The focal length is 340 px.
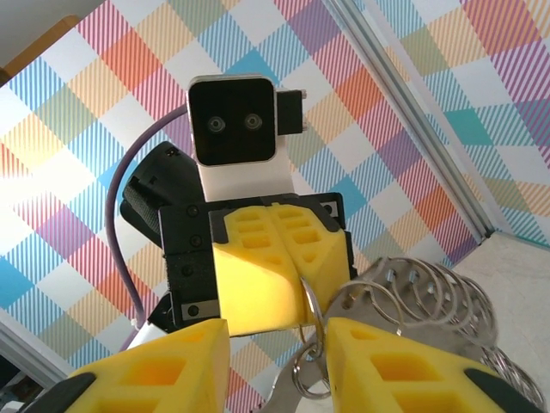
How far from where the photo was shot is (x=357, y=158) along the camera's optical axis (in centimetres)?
79.3

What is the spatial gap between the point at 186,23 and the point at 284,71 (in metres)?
0.22

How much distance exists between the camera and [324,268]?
10.8cm

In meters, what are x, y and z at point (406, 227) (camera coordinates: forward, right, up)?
(0.848, 0.340, -0.050)

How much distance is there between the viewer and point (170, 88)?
2.299 feet

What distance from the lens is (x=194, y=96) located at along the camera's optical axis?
156mm

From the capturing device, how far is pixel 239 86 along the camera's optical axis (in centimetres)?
15.9

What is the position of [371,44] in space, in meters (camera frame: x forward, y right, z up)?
(0.722, 0.217, 0.351)

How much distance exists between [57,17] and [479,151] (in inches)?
106.56

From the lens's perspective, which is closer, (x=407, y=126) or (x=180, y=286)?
(x=180, y=286)

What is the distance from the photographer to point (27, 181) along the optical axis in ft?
2.27

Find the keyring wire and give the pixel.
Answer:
(313,331)

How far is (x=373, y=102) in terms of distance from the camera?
2.535ft

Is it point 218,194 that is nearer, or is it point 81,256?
point 218,194

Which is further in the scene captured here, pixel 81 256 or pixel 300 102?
pixel 81 256

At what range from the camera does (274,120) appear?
0.17 m

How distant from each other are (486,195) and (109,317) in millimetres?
920

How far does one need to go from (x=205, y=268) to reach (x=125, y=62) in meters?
0.65
